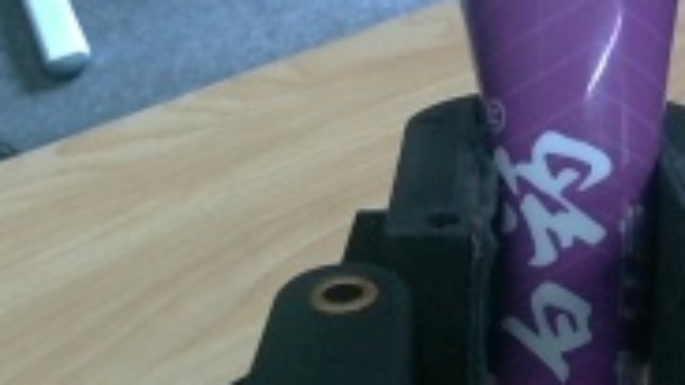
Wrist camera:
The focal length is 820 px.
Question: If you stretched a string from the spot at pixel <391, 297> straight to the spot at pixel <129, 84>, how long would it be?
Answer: 1.367 metres

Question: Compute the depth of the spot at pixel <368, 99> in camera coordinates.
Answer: 0.429 metres

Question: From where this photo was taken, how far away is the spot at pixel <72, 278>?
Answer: 0.371 metres

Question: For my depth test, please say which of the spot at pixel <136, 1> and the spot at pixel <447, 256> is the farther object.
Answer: the spot at pixel <136, 1>

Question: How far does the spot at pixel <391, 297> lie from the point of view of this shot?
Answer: 0.072 metres

